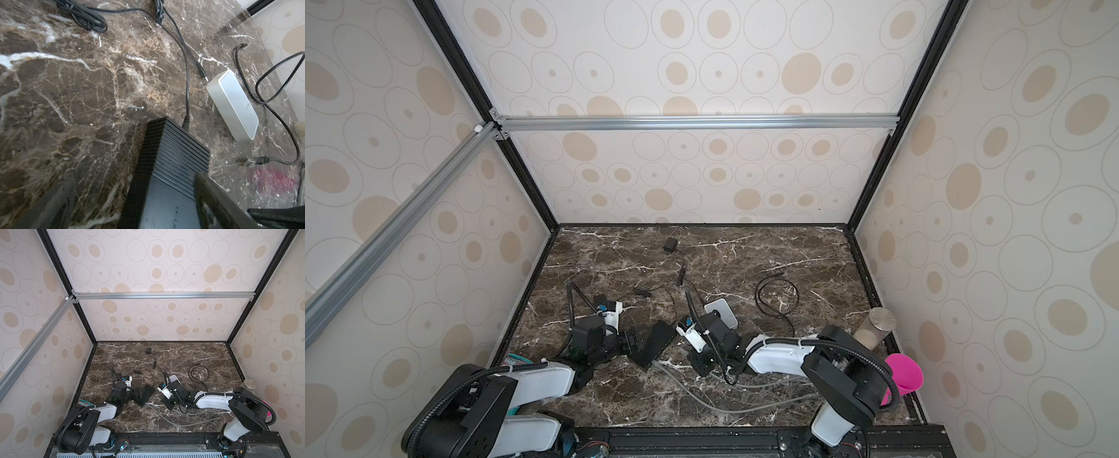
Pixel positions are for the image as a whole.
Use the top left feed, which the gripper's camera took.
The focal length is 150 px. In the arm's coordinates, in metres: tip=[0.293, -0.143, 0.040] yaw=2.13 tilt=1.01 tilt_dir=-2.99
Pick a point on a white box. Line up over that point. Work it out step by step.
White box: pixel (231, 103)
Going straight down, the gripper lands at: (110, 179)
Gap right in the image ~ 0.184 m
Gap up in the image ~ 0.091 m
Image right, in the arm's axes = (cos(yaw), sin(yaw)) = (cos(2.13), sin(2.13)) = (-0.531, 0.848)
Image up, in the arm's axes = (-sin(yaw), cos(yaw)) = (-0.848, -0.531)
Move = gap right * image right + gap up * image up = 0.184 * (-0.531, 0.848) + 0.091 * (-0.848, -0.531) = (-0.175, 0.108) m
Target = tip + move = (0.293, -0.143) + (-0.175, 0.108) = (0.118, -0.035) m
Length of the move = sqrt((-0.175)**2 + 0.108**2) = 0.206 m
Lined up before the move (within 0.02 m)? 0.206 >= 0.02, so no
